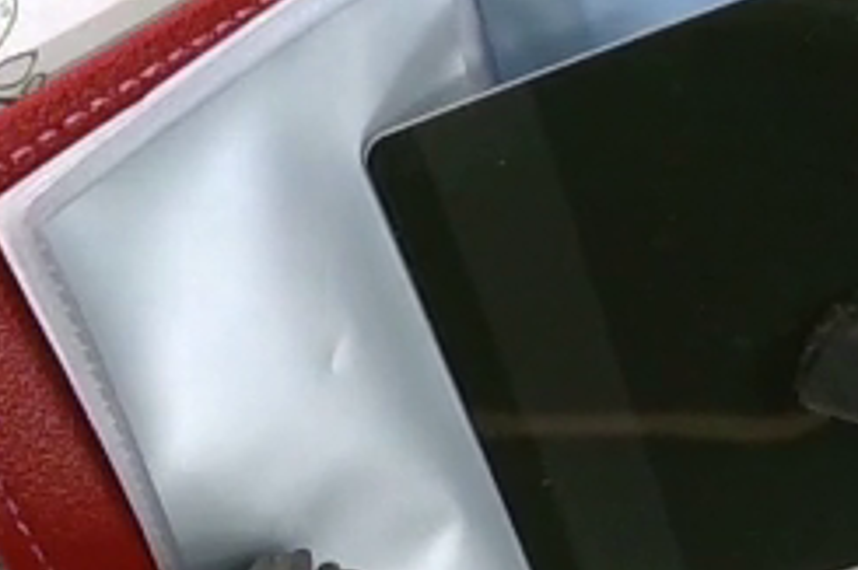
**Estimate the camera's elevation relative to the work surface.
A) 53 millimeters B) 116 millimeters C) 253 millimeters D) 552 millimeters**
B

